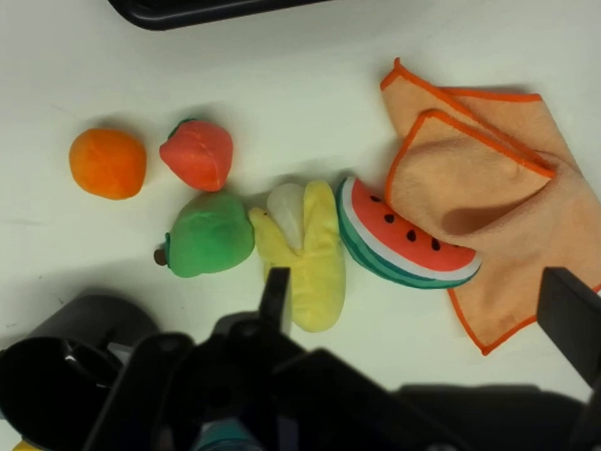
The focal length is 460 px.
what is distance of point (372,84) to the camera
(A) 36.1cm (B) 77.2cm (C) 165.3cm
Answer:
(A) 36.1cm
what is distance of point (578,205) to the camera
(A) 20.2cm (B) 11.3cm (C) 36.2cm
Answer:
(C) 36.2cm
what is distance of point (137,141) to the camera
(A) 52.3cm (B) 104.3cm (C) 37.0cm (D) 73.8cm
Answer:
(C) 37.0cm
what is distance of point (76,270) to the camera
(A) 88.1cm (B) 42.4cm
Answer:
(B) 42.4cm
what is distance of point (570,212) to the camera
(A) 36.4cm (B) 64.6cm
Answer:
(A) 36.4cm
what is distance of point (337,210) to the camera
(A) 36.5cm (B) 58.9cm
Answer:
(A) 36.5cm
